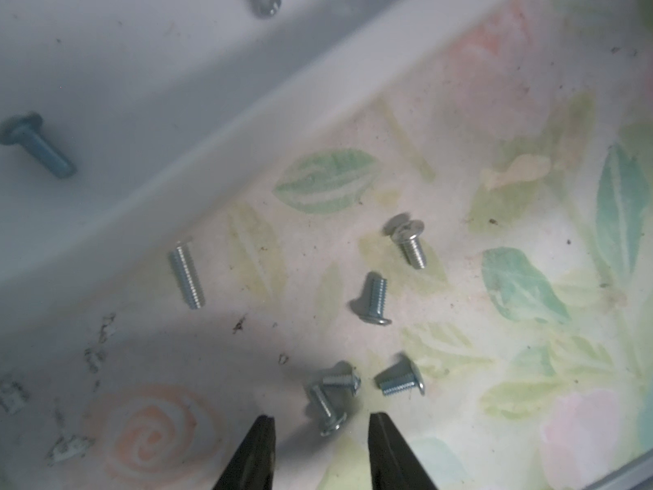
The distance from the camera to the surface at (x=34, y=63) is 3.2in.
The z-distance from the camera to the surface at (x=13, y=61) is 3.1in.
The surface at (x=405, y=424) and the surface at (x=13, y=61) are 6.8in apart.
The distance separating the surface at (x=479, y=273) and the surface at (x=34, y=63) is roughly 6.3in.
